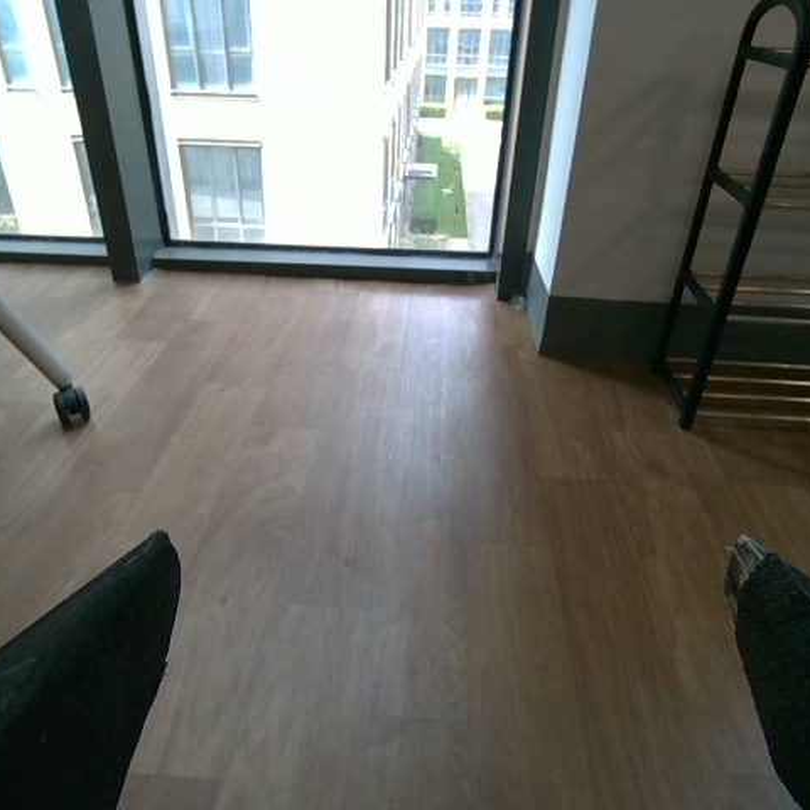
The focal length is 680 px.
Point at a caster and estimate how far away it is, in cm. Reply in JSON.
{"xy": [71, 404], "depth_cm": 99.0}
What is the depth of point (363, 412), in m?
1.03
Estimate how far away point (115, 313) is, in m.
1.35
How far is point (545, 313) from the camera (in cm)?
121.3
